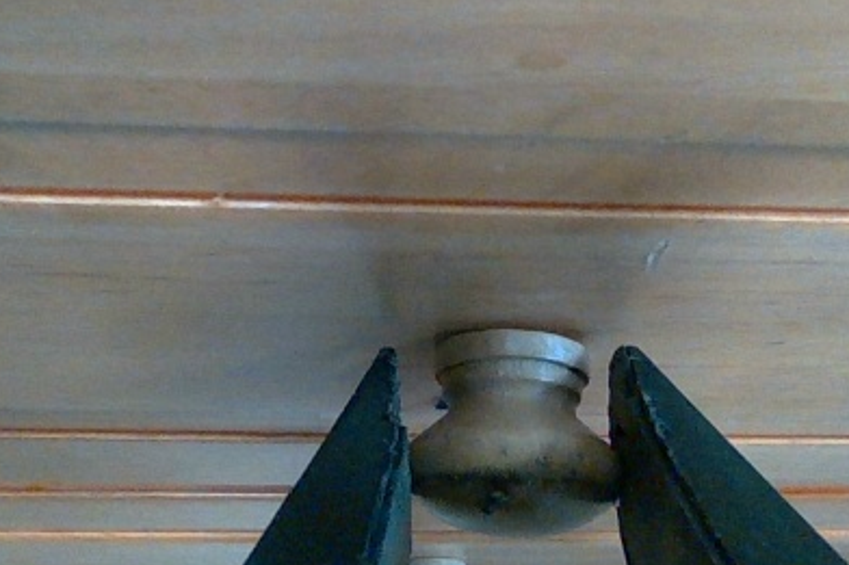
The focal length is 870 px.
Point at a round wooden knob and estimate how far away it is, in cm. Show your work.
Position in the image: (514, 449)
Edge pixels: (515, 330), (515, 533)
Span in the image = 533 − 330 = 203 px
Real span ≈ 2.1 cm
Depth = focal length × real span / span in the image = 870 × 2.1 / 203 = 9.0 cm
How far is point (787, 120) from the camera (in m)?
0.064
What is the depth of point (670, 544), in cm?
7.5
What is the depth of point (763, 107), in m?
0.063
